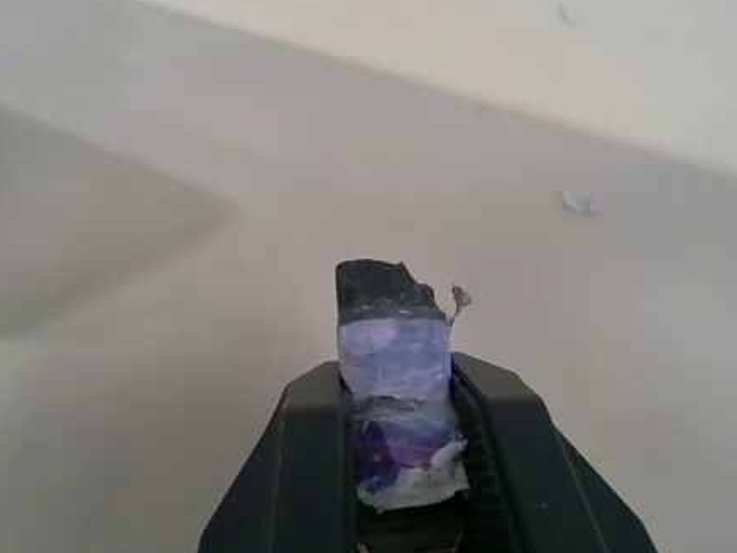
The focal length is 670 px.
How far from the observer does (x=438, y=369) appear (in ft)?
0.271

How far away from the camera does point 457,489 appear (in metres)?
0.073

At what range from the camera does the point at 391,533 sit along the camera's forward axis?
72 mm

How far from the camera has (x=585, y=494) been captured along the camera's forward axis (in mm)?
65

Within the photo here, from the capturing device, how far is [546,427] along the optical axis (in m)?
0.073

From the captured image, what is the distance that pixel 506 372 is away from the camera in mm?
84

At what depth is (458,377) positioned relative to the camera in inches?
3.30

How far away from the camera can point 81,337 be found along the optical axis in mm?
164

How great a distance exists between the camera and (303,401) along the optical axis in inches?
3.02
